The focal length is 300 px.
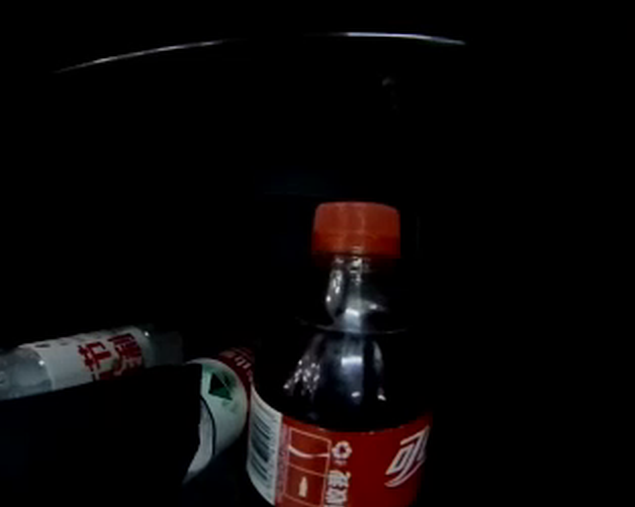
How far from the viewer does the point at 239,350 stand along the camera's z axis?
0.236 meters

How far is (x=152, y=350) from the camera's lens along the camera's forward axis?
0.252m

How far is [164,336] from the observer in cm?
27.4

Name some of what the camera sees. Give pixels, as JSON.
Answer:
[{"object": "upright soda bottle", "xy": [346, 404]}, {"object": "water bottle", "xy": [57, 370]}]

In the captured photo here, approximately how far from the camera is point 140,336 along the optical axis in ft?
0.815

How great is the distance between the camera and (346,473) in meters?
0.072

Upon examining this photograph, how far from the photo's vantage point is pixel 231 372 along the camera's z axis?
0.663ft
